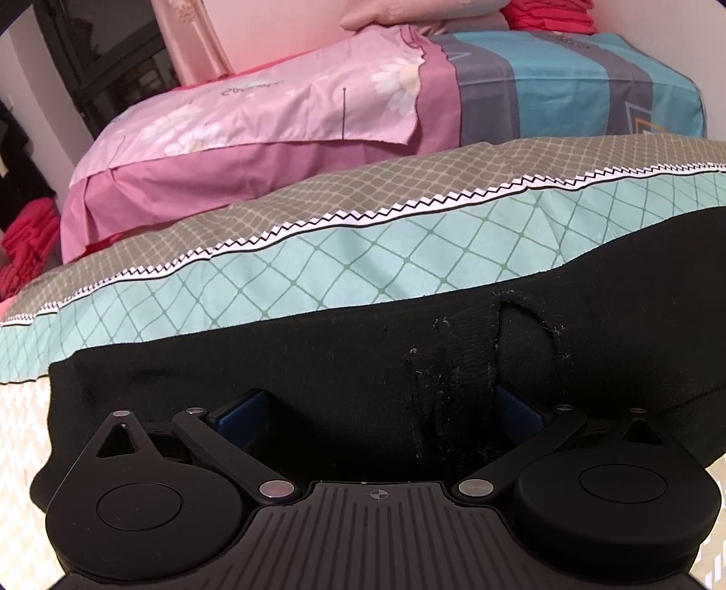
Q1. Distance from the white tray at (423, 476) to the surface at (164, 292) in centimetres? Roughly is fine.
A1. Can't see any white tray.

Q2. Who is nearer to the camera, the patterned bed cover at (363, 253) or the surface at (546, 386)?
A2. The surface at (546, 386).

